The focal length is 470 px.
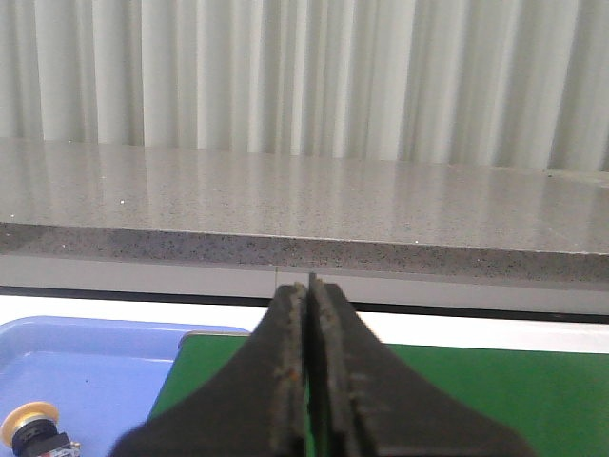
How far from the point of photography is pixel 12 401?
404mm

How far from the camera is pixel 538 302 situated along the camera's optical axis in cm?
60.4

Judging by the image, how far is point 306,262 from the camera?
57.9 cm

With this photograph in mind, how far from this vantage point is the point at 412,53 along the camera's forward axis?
1.013 metres

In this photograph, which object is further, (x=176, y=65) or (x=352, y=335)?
(x=176, y=65)

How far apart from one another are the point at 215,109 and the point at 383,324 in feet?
2.285

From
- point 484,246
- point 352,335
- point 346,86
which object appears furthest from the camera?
point 346,86

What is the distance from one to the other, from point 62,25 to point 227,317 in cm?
84.7

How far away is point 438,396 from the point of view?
2.76 inches

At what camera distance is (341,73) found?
102.6cm

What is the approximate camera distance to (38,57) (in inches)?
41.36

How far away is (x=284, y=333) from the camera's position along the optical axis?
93 millimetres

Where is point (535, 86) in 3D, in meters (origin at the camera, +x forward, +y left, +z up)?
(1.024, -0.500, 0.263)

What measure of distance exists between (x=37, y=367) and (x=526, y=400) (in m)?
0.430

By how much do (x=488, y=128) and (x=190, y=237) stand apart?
2.455ft

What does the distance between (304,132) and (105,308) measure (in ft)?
2.050

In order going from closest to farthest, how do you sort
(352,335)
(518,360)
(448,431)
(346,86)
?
(448,431)
(352,335)
(518,360)
(346,86)

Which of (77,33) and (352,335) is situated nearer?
(352,335)

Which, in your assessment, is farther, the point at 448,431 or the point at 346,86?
the point at 346,86

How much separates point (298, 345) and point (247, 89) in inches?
40.15

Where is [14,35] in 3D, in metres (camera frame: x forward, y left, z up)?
(1.043, 0.645, 0.381)

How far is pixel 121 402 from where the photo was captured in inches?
16.15

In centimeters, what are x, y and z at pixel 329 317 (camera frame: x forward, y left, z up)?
(10.1, -0.5, -2.4)
